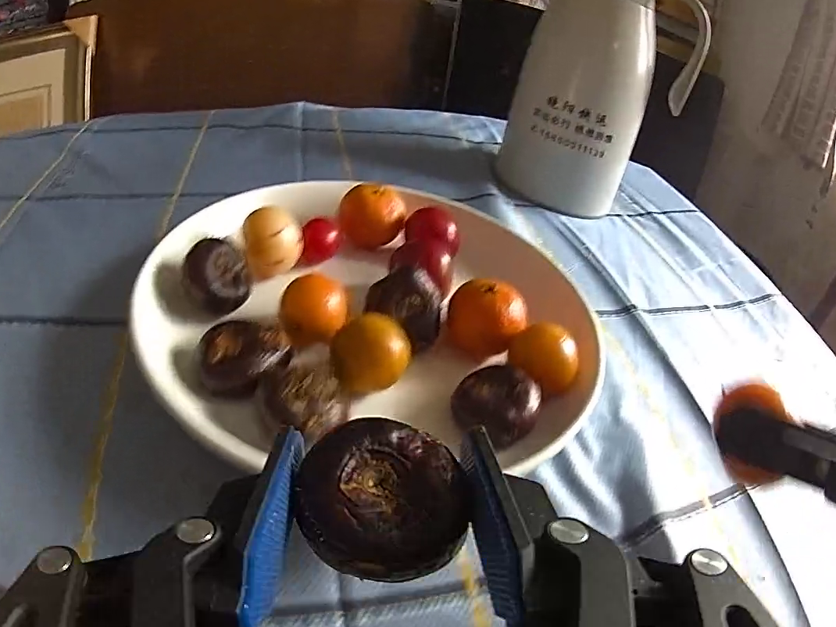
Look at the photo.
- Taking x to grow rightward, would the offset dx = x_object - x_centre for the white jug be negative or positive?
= positive
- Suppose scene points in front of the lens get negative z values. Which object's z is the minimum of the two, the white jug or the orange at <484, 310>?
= the white jug
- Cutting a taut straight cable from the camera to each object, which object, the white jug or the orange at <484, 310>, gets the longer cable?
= the white jug
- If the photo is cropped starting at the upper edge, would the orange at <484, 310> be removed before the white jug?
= no
